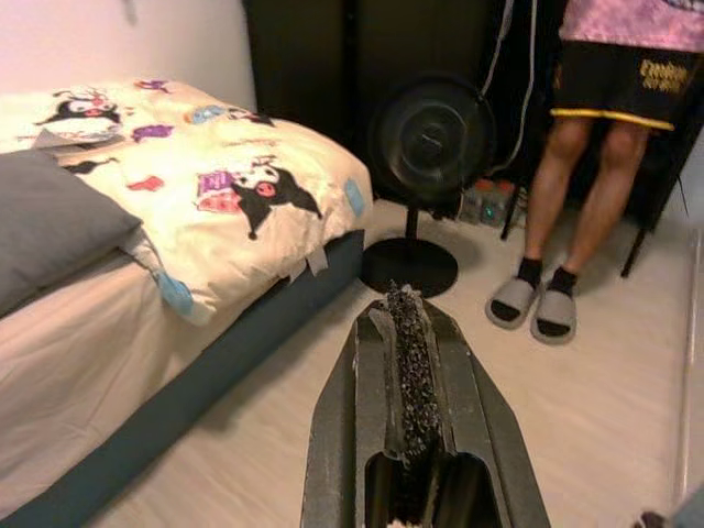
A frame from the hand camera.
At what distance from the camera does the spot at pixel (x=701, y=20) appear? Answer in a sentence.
The spot at pixel (x=701, y=20) has a depth from the camera of 99.3 centimeters.
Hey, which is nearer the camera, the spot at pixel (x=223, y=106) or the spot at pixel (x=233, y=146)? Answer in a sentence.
Of the spot at pixel (x=223, y=106) and the spot at pixel (x=233, y=146), nearest the camera position is the spot at pixel (x=233, y=146).
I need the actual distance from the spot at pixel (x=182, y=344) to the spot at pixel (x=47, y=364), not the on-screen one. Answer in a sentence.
The real-world distance between the spot at pixel (x=182, y=344) and the spot at pixel (x=47, y=364) is approximately 21.7 centimeters.
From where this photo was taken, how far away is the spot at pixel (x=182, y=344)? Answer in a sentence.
From the viewpoint of this photo, the spot at pixel (x=182, y=344) is 82.8 centimeters away.
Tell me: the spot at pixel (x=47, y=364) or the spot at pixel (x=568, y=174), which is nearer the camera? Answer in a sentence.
Between the spot at pixel (x=47, y=364) and the spot at pixel (x=568, y=174), the one that comes first in depth is the spot at pixel (x=47, y=364).
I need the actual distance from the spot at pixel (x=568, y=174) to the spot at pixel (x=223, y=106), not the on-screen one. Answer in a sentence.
The distance of the spot at pixel (x=568, y=174) from the spot at pixel (x=223, y=106) is about 99.1 centimeters.
